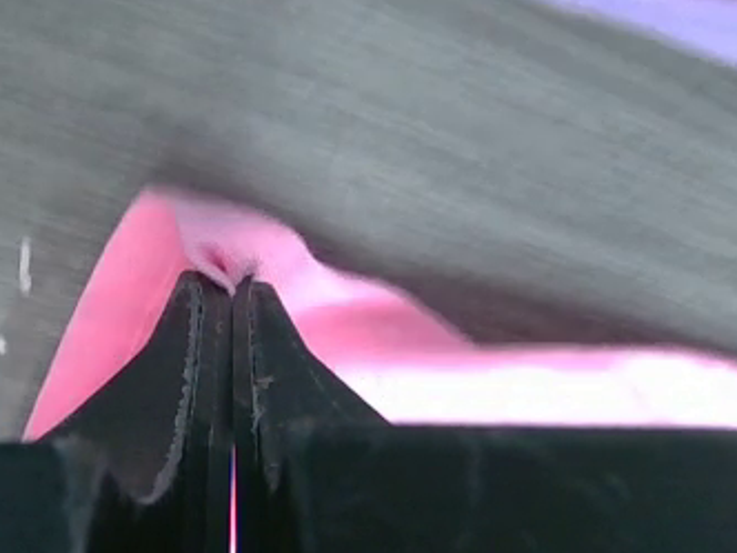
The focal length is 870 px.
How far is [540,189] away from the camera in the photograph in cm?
21.2

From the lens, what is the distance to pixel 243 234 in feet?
0.602

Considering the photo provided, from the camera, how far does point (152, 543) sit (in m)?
0.048

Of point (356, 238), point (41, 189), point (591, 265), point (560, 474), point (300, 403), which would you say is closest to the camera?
point (560, 474)

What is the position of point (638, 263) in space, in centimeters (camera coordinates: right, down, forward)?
(6.6, -0.4, 22.9)

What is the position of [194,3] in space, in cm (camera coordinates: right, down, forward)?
(-3.5, -5.5, 16.9)

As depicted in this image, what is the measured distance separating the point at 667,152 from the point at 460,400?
79 millimetres

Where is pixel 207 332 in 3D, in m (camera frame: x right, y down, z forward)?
(-0.021, 0.007, 0.110)

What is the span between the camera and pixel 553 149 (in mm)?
210

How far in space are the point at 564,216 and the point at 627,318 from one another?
35 millimetres

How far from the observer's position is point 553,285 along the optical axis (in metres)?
0.222

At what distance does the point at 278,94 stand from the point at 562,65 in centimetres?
6.8

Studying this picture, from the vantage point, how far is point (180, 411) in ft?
0.280

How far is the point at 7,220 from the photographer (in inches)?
6.62

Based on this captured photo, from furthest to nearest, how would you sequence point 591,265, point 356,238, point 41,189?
point 591,265 > point 356,238 > point 41,189

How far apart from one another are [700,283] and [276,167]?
0.119m

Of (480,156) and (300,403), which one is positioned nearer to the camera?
(300,403)

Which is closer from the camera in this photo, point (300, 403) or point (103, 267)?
point (300, 403)

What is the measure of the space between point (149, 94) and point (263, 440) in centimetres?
11.3

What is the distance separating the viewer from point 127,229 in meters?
0.177

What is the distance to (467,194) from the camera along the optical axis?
0.674 ft

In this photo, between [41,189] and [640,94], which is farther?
[640,94]

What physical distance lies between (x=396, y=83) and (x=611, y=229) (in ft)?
0.227
